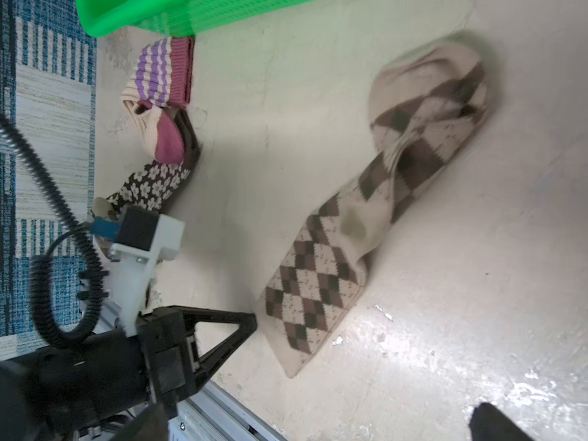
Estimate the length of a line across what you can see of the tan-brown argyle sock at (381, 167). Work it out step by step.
Real size ≈ 26.8 cm
Edges: (265, 333), (467, 45)
Size in the image = sqrt((467 - 265)^2 + (333 - 45)^2) = 352 px
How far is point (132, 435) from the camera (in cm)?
8.0
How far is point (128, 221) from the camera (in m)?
0.242
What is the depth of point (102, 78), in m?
0.565
